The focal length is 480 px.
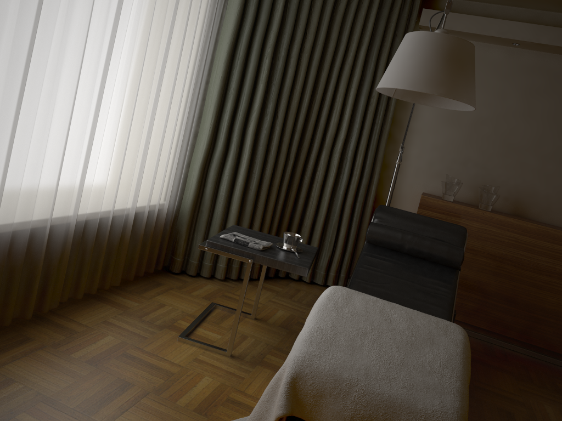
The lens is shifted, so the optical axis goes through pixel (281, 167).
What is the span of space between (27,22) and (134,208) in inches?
48.4

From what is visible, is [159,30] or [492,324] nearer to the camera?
[159,30]

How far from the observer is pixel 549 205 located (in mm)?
3698

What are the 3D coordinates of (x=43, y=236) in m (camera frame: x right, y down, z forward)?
(-1.05, 0.31, 2.14)

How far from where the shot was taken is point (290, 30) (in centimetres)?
332

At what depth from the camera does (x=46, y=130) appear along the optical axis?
202 cm

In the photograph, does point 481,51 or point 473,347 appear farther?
point 481,51

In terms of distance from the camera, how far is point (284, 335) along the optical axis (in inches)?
108

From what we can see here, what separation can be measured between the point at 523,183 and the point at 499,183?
0.17m

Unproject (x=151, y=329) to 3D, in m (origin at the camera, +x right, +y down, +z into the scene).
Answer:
(-0.65, 0.82, 2.44)

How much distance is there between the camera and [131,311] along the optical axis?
259 cm

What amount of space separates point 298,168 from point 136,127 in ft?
4.45

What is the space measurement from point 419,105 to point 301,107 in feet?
3.64

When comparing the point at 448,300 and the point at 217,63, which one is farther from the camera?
the point at 217,63

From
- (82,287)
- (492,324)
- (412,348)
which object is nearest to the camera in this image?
(412,348)

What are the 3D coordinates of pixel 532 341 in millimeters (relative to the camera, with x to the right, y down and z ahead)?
(1733, 1205, 3338)

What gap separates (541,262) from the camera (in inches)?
131

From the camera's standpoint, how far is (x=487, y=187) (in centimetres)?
353

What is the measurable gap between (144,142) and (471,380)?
2.27 meters

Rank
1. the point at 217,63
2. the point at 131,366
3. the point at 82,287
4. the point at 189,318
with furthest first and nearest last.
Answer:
the point at 217,63, the point at 189,318, the point at 82,287, the point at 131,366

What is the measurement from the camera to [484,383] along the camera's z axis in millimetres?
2733

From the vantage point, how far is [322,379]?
165 cm

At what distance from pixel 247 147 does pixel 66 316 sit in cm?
153
